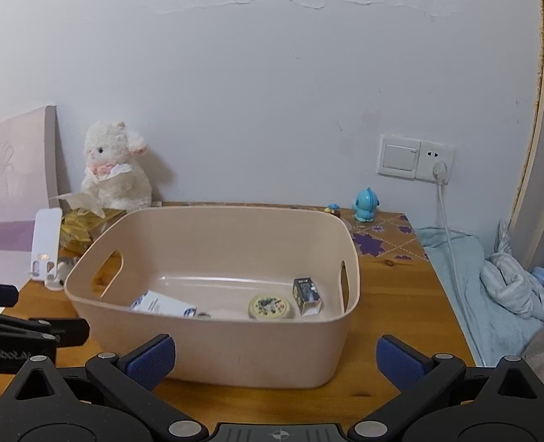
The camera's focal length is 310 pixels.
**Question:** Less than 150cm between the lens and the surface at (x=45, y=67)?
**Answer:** Yes

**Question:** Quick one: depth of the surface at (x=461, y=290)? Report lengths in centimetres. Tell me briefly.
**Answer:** Close to 53.1cm.

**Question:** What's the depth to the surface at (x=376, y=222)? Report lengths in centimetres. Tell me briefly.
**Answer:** 64.7cm.

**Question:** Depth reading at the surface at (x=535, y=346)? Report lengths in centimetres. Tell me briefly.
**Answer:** Depth: 34.8cm.

